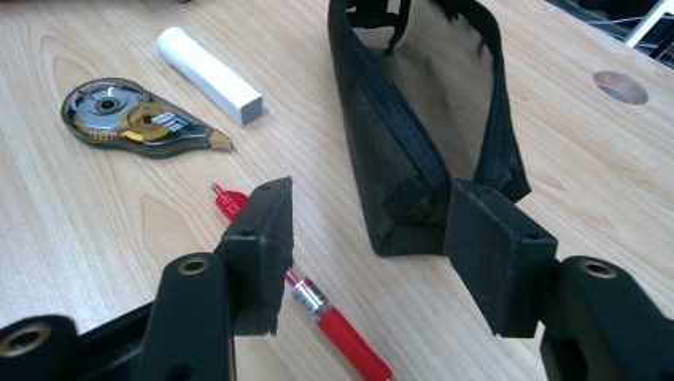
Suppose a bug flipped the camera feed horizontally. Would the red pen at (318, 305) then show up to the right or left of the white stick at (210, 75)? Left.
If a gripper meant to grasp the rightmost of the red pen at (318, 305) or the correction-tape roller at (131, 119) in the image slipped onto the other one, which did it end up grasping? The correction-tape roller.
